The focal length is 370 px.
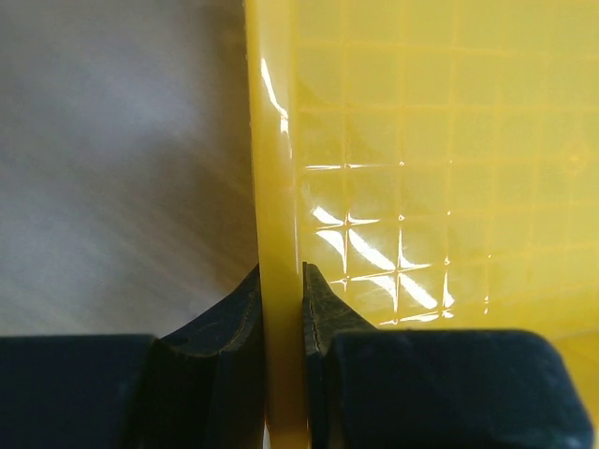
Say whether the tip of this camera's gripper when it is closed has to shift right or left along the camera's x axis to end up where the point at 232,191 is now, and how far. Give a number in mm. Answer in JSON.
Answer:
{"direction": "left", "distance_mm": 31}

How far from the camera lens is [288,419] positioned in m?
0.10

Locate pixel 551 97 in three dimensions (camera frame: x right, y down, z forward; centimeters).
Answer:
(14.4, -7.6, 20.8)

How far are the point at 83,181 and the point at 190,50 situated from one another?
3.20 inches

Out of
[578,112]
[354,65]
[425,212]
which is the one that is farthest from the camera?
[578,112]

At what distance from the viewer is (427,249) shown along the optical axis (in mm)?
195

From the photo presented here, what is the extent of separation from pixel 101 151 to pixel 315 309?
0.451 feet

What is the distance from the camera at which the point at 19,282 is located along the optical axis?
16.8 cm

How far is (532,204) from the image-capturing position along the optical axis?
0.22 metres

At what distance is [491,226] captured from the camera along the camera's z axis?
0.21 meters

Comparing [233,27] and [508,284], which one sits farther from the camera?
[508,284]

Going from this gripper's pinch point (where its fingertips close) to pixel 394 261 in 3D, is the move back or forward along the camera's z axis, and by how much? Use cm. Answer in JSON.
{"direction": "forward", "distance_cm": 3.9}

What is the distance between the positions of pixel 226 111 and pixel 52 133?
0.261 feet

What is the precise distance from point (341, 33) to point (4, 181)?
16.3 centimetres

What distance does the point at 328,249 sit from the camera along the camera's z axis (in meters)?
0.17

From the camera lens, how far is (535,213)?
0.22 metres

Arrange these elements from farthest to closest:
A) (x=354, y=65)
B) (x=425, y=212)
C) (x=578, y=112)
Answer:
1. (x=578, y=112)
2. (x=425, y=212)
3. (x=354, y=65)

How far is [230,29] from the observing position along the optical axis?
0.598 ft

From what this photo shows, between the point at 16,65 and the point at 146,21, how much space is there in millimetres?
58

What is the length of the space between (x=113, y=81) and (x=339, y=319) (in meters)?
0.15

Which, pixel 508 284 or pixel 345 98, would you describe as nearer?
pixel 345 98

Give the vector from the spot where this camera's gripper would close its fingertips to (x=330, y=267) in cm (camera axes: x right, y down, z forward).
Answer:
(2.0, 0.2, 2.6)

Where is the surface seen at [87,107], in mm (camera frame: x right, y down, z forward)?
(-99, -56, 167)

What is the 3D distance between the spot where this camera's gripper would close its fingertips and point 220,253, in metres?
0.06

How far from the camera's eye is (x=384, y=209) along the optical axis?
7.21 inches

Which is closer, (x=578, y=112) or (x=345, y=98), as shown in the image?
(x=345, y=98)

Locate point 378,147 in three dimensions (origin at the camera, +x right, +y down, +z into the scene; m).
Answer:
(0.037, -0.040, 0.178)
